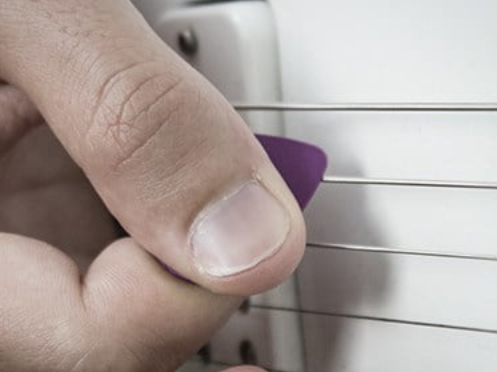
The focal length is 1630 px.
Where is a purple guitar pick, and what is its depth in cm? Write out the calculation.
Pixel: (292, 170)
Opposite edges: (171, 272), (317, 147)
Apparent size = √((317 - 171)² + (272 - 147)²) = 192 px
Physical size ≈ 2.6 cm
Distance from the camera = focal length × physical size / apparent size = 1630 × 2.6 / 192 = 22.1 cm
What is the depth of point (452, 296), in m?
0.22
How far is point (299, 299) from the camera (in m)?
0.25
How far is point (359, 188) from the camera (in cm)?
23.2
